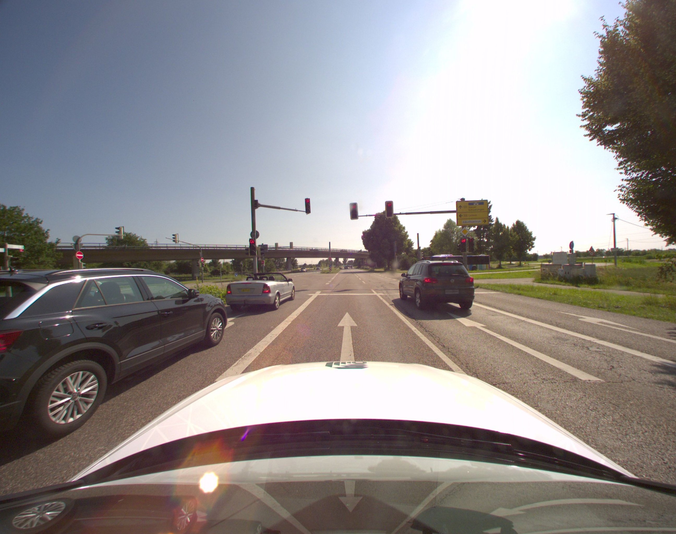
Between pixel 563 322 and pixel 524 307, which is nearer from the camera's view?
pixel 563 322

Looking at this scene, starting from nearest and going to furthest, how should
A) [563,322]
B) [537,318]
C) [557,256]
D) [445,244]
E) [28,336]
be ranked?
[28,336], [563,322], [537,318], [557,256], [445,244]

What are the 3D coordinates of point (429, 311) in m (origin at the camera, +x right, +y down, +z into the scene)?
(2.85, 1.48, 8.30)

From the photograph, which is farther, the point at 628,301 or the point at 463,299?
the point at 628,301

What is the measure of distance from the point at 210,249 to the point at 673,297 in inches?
2538

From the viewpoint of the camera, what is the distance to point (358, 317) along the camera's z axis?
741cm

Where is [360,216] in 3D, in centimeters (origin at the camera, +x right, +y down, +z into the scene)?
(151, -403, 2098)

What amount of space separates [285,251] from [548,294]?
68.0 m

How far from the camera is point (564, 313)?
7644mm

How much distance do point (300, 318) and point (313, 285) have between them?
42.6 feet

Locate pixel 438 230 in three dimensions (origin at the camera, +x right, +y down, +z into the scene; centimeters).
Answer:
(2182, -798, 5777)

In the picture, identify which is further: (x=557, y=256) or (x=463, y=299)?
(x=557, y=256)

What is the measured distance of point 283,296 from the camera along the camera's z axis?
10105 millimetres

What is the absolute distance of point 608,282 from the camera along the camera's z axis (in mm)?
15213

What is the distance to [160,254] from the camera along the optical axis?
176 feet

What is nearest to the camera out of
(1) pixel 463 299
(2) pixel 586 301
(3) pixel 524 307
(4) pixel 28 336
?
(4) pixel 28 336

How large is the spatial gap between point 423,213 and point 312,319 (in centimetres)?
1645

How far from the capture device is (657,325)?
6.06 metres

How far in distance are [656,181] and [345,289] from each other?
1331cm

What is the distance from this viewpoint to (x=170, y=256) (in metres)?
54.9

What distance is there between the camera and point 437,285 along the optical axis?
7.99 metres

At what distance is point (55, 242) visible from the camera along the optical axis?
3732 cm

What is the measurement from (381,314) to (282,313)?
3.25 m
